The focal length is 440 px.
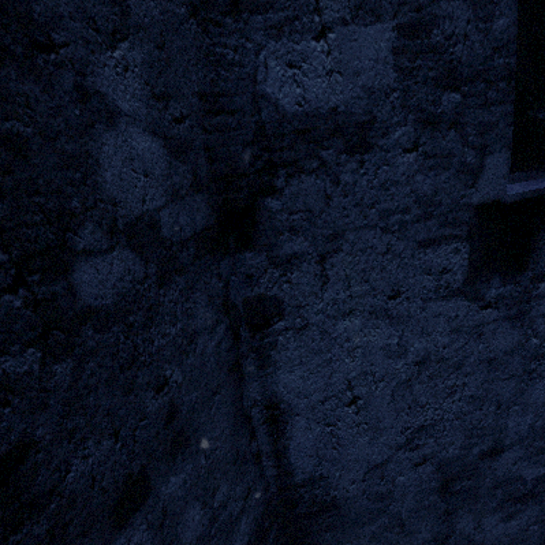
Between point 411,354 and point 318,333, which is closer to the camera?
point 318,333

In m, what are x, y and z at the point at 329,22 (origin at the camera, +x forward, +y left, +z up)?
(2.00, -0.23, 1.05)

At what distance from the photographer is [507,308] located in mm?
2571

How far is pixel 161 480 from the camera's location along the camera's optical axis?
4.80 feet

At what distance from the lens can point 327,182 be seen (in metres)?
2.12

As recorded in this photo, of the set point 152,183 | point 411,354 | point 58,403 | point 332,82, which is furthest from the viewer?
point 411,354

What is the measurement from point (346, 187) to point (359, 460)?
153 cm

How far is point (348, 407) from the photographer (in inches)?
94.1

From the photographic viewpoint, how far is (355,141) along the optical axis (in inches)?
83.7

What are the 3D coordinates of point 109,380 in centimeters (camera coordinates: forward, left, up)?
(124, 49, -33)

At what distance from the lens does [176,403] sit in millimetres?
1555

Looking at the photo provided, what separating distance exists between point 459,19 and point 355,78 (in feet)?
1.82

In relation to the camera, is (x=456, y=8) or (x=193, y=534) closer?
(x=193, y=534)

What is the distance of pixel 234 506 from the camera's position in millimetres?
1947

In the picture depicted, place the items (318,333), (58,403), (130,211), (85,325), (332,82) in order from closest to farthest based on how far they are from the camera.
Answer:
(58,403) → (85,325) → (130,211) → (332,82) → (318,333)

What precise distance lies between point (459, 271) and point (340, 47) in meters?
1.26

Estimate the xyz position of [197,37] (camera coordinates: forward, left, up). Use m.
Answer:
(1.80, 0.30, 0.91)

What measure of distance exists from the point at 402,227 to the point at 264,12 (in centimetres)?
114

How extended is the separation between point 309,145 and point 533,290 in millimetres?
1564

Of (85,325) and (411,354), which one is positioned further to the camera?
(411,354)

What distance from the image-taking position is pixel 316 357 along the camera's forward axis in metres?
2.27

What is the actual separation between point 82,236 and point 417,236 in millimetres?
1687

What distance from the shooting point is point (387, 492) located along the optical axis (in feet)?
8.47
